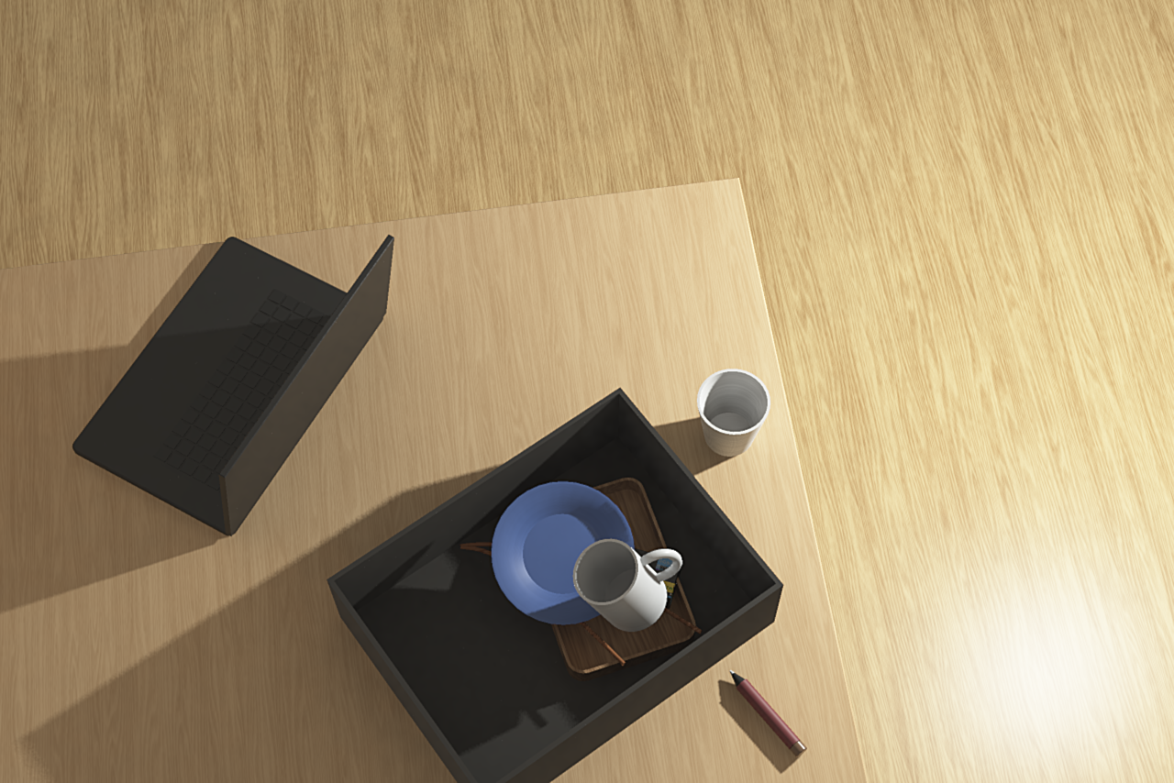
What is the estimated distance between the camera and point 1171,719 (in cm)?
274.5

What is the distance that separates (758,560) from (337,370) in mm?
562

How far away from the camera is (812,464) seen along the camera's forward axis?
2.93m

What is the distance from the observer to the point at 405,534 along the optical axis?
206.2 centimetres

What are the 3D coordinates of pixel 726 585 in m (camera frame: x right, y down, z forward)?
(0.162, 0.225, 2.155)

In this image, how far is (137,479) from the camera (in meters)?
2.21

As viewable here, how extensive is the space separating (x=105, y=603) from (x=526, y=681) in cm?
49.8

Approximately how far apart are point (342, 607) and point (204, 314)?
0.47 metres

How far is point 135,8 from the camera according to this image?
131.71 inches

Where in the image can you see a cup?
(732, 410)

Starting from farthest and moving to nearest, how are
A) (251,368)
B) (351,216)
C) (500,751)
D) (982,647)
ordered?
(351,216) → (982,647) → (251,368) → (500,751)

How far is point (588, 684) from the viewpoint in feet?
6.90

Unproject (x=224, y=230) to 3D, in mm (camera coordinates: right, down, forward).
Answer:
(-611, -271, 3134)

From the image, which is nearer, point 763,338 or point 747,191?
point 763,338

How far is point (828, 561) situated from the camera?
2860 mm

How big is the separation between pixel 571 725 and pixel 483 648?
0.444 feet

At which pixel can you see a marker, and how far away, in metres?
(769, 715), 2.072 metres

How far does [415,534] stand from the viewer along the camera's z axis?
81.88 inches
